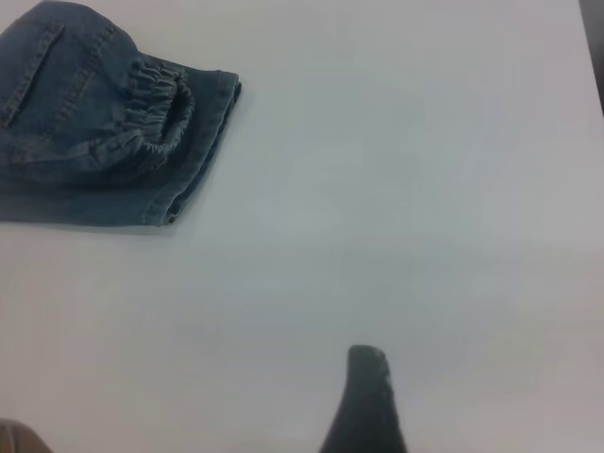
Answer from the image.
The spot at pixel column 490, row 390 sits 399 millimeters from the camera.
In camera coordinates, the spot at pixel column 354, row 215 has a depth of 486 millimeters.
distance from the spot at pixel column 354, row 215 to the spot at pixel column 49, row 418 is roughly 278 millimeters
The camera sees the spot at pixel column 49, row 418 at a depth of 412 millimeters.
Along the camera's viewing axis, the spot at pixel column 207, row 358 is 427 millimeters out.
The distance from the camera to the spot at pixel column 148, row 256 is 479 millimeters.
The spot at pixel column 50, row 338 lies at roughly 446 millimeters from the camera.
